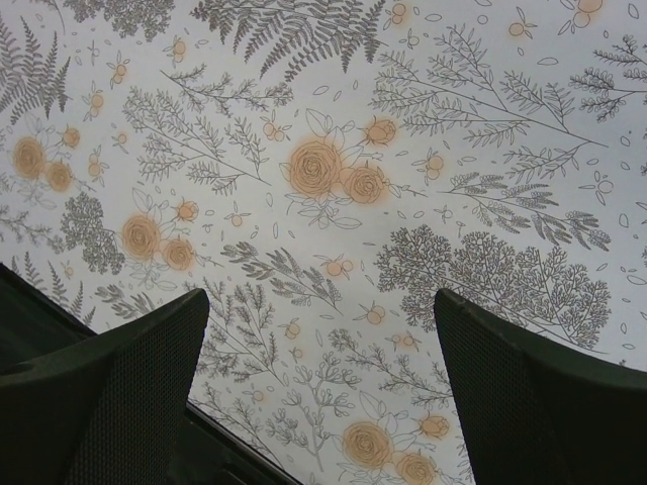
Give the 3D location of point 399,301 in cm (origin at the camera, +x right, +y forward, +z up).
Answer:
(5.6, 29.4, -4.0)

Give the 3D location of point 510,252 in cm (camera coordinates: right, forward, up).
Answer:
(12.7, 26.9, -0.3)

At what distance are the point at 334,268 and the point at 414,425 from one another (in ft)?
0.441

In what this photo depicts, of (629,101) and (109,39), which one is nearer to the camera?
(629,101)

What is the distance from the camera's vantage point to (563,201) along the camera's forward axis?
25.7 cm

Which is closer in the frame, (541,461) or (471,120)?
(541,461)

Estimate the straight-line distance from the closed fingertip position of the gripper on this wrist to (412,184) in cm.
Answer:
16.1

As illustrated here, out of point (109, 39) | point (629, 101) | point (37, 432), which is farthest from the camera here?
point (109, 39)

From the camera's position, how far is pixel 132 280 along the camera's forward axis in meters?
0.359

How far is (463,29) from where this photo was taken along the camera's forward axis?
10.39 inches

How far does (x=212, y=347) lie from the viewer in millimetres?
343

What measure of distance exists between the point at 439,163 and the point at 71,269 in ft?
1.144

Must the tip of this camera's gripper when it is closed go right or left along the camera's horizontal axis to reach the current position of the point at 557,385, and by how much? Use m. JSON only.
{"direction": "right", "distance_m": 0.043}

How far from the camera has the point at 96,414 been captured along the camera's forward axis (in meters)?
0.077

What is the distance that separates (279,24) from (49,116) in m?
0.239

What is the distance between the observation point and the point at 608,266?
0.832 ft

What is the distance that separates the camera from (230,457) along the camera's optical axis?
1.142 ft

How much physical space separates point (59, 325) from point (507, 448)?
1.409 feet

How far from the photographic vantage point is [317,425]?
322 millimetres

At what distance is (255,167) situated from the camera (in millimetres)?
315

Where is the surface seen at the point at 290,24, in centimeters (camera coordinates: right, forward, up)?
(-2.5, 29.6, 16.7)

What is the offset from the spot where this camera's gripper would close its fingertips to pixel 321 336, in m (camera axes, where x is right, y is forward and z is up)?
(0.000, 0.164, -0.052)

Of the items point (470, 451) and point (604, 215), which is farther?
point (604, 215)

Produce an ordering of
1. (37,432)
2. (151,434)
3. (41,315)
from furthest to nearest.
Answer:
(41,315) → (151,434) → (37,432)

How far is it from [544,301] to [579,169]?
0.089 meters

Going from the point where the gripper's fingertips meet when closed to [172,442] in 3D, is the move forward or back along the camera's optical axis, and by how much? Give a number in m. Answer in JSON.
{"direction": "back", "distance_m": 0.035}

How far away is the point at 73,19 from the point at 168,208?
7.56 inches
